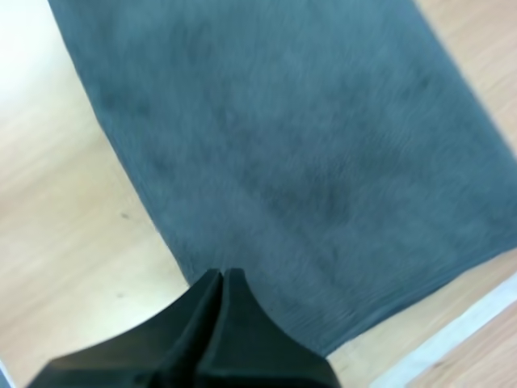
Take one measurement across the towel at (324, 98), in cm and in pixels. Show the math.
Physical size ≈ 19.2 cm
Opposite edges: (143, 203), (435, 35)
Size in the image = √((435 − 143)² + (203 − 35)²) = 337 px
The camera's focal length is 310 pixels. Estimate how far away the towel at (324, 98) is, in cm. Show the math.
Distance = focal length × physical size / size in the image = 310 × 19.2 / 337 = 17.7 cm
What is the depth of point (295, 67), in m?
0.180
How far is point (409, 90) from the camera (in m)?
0.176
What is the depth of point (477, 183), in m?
0.170
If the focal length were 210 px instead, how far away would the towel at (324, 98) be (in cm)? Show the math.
Distance = focal length × physical size / size in the image = 210 × 19.2 / 337 = 12.0 cm
